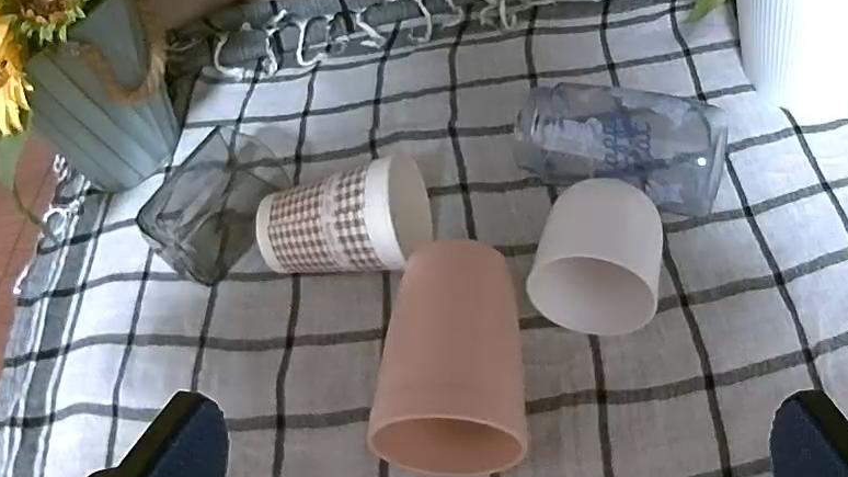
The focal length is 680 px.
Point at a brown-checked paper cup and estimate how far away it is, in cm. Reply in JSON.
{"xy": [342, 211], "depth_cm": 36.9}
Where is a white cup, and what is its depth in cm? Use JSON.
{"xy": [597, 256], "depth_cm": 32.0}
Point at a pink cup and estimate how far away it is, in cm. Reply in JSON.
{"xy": [449, 359], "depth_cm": 29.3}
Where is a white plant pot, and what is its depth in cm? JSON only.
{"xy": [829, 10], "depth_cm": 36.9}
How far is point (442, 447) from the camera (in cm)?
32.0
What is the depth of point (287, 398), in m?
0.359
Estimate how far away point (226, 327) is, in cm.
39.8
